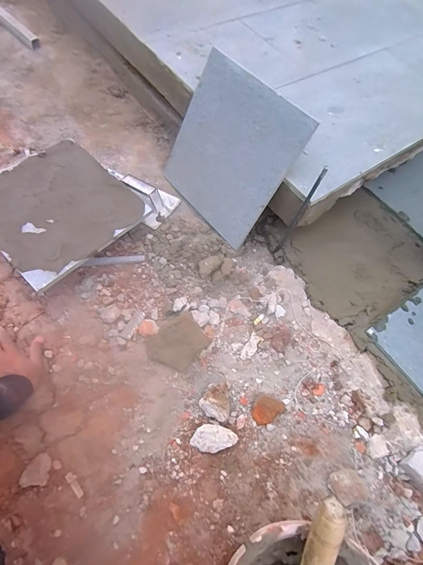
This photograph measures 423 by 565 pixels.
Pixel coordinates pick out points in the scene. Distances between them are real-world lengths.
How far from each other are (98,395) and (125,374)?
5.9 cm

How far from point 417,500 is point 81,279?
2.521 feet

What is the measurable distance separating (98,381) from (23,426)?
136mm

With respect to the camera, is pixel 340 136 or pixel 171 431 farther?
pixel 340 136

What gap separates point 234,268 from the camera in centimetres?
70.4

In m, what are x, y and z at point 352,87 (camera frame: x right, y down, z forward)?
(0.349, -0.481, 0.779)

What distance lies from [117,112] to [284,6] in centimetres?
59.6

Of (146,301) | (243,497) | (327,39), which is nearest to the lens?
(243,497)

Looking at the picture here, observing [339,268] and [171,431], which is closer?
[171,431]

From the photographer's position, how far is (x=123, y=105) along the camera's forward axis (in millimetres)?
954

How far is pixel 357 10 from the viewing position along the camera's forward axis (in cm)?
97.3

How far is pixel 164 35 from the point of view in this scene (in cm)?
79.7

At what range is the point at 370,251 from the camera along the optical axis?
74.2 centimetres

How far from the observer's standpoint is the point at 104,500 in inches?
20.10

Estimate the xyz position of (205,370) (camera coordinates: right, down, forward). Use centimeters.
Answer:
(-1.2, 17.4, 61.9)

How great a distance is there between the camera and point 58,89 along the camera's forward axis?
3.097ft

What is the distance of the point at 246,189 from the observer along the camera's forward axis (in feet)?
2.17

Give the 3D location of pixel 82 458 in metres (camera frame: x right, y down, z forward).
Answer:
(-0.217, 0.297, 0.530)

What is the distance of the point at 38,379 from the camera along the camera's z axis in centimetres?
57.9

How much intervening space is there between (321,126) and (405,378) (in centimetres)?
55.5

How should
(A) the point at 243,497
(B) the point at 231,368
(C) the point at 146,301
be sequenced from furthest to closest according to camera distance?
(C) the point at 146,301
(B) the point at 231,368
(A) the point at 243,497

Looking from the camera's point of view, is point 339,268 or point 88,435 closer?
point 88,435

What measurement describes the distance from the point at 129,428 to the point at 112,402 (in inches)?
2.24
